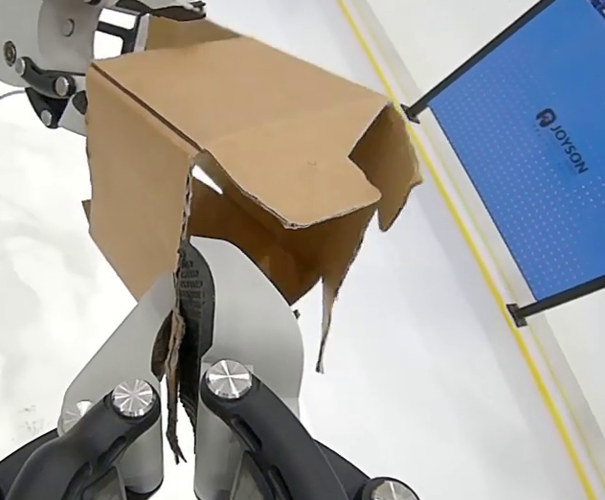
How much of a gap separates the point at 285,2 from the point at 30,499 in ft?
9.564

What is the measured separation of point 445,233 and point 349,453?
1440 mm

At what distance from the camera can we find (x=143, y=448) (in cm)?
8.1

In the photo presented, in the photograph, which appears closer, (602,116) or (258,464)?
(258,464)

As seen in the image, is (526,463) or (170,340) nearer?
(170,340)

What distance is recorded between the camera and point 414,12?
2.910 metres

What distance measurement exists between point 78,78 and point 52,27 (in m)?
0.028

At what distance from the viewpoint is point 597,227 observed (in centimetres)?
249.3

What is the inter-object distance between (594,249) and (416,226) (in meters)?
0.863

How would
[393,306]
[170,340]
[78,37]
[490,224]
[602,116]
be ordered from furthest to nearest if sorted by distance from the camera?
[490,224], [602,116], [393,306], [78,37], [170,340]

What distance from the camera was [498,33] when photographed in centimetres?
267.4

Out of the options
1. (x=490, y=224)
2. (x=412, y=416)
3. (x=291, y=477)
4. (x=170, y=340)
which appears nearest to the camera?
(x=291, y=477)

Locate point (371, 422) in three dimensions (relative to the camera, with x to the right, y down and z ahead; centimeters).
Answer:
(21.0, 57.1, 157.7)

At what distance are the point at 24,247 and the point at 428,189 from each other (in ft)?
8.094

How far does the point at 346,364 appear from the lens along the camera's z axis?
161.7 cm

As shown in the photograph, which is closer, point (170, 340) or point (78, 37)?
point (170, 340)

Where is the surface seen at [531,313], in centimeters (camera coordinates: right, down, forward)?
(114.3, 33.7, 262.9)

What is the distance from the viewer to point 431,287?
221.9cm

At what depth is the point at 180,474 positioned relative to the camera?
1.348 ft

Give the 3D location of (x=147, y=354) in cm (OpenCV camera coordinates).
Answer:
(-3.4, 2.3, 9.6)

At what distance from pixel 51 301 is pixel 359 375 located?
1.356 m

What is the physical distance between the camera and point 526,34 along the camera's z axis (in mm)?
2606

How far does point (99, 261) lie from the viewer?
0.456 meters
